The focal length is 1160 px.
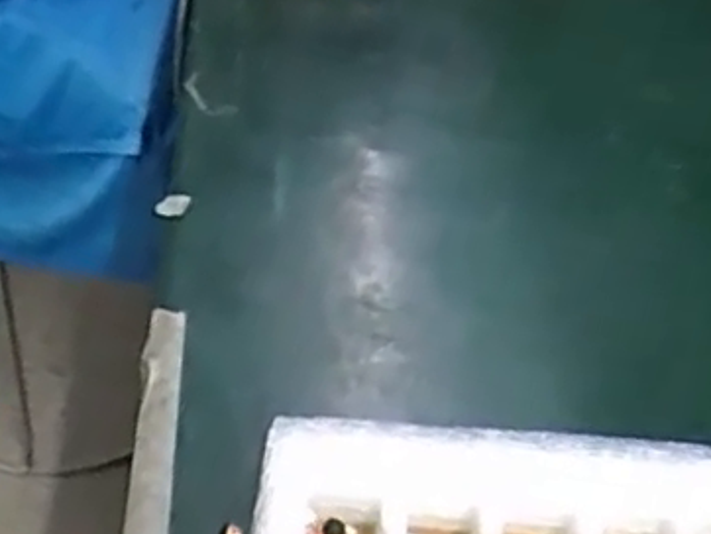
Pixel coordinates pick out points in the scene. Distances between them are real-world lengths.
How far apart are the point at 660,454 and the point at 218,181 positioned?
227 millimetres

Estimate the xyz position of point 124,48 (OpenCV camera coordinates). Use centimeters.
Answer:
(-16.0, -15.2, 79.3)

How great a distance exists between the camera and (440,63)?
565 mm

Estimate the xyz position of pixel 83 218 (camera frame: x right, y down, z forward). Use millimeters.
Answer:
(-210, -37, 891)

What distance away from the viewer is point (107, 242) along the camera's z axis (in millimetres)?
910

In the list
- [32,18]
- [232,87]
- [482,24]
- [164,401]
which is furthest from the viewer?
[32,18]

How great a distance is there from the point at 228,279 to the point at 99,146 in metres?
0.389

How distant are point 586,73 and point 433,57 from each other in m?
0.077

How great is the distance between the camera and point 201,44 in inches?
21.20

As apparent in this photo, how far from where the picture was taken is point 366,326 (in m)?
0.442

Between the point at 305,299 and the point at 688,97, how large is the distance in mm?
215

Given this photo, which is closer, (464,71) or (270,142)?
(270,142)

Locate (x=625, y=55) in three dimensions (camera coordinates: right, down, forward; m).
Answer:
(0.128, -0.100, 0.544)

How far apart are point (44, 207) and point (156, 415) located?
0.514 meters

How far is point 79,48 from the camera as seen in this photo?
2.595 feet

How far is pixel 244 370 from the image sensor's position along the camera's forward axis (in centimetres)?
44.1

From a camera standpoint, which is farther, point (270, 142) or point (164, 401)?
point (270, 142)

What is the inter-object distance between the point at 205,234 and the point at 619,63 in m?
0.219

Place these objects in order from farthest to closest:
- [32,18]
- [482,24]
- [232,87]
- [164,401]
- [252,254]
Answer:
[32,18] → [482,24] → [232,87] → [252,254] → [164,401]

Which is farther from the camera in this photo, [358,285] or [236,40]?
[236,40]

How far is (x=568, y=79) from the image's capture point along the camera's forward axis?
54.6cm

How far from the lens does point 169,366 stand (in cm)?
42.1

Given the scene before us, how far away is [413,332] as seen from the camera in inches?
17.34
